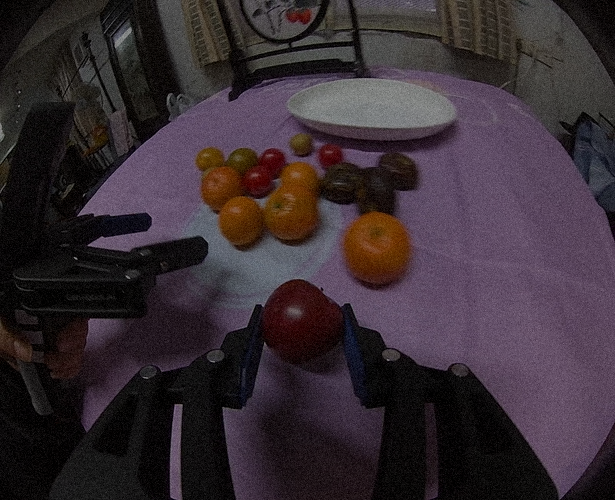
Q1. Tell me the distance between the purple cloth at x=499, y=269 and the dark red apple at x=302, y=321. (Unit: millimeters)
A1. 152 mm.

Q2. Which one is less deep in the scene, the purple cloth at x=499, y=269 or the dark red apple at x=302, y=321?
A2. The dark red apple.

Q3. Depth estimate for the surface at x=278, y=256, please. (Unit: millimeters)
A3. 182 mm.

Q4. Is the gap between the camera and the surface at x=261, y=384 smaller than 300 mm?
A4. Yep.

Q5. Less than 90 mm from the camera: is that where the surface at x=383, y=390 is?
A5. Yep.

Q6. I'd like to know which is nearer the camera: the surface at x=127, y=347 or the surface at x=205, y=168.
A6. The surface at x=127, y=347.

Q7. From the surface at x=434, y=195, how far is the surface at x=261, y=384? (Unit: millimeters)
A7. 207 mm.

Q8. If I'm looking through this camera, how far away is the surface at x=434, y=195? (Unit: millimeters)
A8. 190 mm.

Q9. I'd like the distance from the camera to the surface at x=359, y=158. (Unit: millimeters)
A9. 242 mm.

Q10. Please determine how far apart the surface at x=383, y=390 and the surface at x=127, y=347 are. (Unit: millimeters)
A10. 201 mm.

